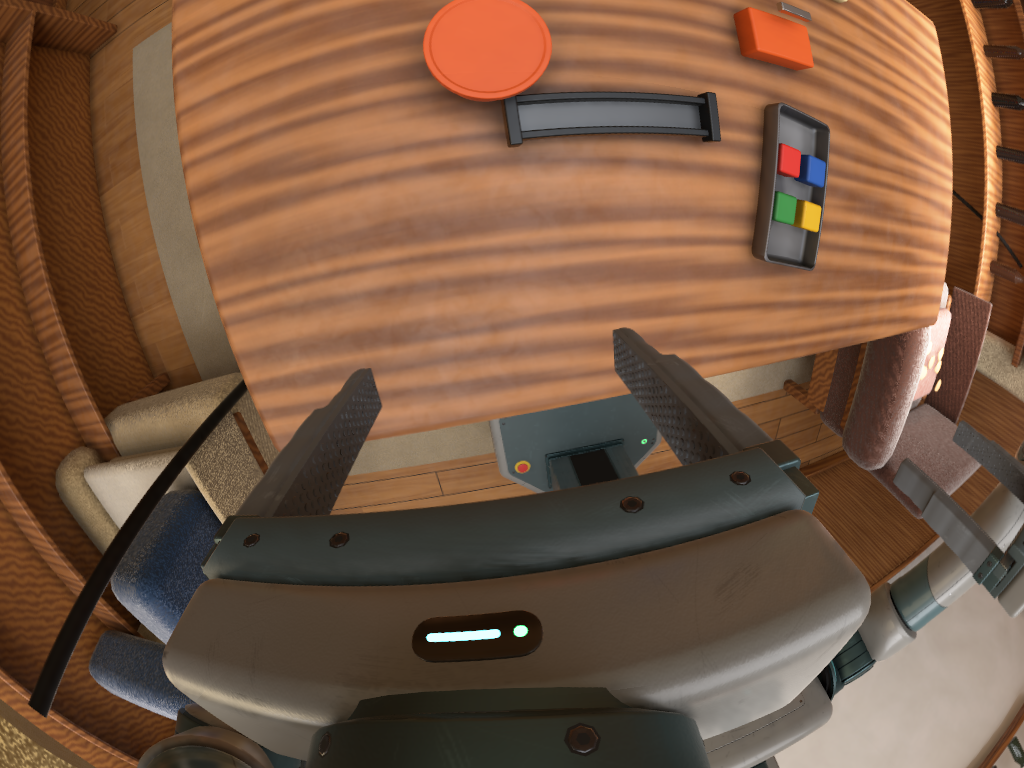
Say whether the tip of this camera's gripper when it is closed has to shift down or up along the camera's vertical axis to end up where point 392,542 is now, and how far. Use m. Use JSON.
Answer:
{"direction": "down", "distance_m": 0.038}

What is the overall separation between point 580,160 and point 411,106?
0.174 meters

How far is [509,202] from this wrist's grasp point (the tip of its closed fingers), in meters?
0.229

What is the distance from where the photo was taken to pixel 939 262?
0.445 meters

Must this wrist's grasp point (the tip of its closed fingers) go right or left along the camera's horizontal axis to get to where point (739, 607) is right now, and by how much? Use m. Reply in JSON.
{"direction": "right", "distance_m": 0.043}

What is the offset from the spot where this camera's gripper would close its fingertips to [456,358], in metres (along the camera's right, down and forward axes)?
(-0.051, -0.020, 0.223)

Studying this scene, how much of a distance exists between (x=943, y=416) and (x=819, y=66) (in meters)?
1.795

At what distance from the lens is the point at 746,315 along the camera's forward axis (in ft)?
1.473

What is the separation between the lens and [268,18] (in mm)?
227

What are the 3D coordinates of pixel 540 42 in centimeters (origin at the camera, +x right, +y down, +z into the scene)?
(2.4, -28.9, 24.9)

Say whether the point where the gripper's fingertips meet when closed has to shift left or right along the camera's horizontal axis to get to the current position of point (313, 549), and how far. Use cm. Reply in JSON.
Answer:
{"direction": "left", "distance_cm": 3.1}

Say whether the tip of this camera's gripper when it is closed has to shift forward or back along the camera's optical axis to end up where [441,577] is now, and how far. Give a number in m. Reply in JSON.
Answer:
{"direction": "back", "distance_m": 0.146}

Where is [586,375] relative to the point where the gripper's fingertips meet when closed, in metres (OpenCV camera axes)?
(0.097, -0.002, 0.252)

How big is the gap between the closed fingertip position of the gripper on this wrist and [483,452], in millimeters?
1306

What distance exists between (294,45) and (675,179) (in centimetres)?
42.6

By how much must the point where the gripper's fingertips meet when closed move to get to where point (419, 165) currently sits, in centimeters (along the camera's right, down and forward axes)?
(-7.9, -20.1, 12.6)

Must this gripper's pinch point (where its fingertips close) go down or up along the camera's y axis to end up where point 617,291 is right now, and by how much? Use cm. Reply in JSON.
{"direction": "up", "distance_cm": 9.3}

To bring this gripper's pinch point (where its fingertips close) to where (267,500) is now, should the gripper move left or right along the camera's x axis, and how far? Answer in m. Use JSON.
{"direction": "left", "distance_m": 0.065}

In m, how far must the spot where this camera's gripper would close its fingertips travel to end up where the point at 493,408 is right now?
0.260

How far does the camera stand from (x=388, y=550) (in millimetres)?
68
